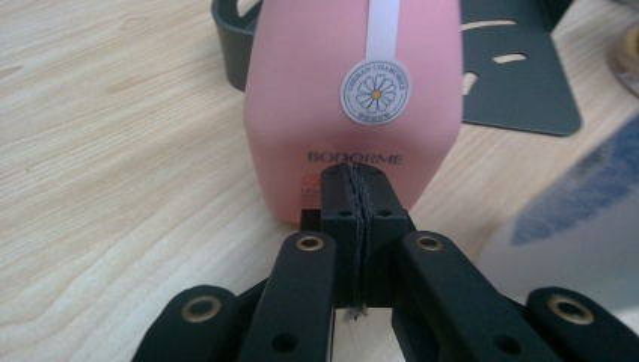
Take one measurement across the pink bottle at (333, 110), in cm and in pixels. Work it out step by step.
Actual size ≈ 6.9 cm
Endpoints: (244, 110), (460, 110)
Size in the image = 460 - 244 = 216 px
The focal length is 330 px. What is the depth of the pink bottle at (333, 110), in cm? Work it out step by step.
Distance from the camera = focal length · actual size / size in the image = 330 · 6.9 / 216 = 10.5 cm
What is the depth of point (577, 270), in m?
0.089
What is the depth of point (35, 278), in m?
0.138
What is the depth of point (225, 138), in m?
0.181
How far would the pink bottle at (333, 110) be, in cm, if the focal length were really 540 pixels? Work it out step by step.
Distance from the camera = focal length · actual size / size in the image = 540 · 6.9 / 216 = 17.2 cm
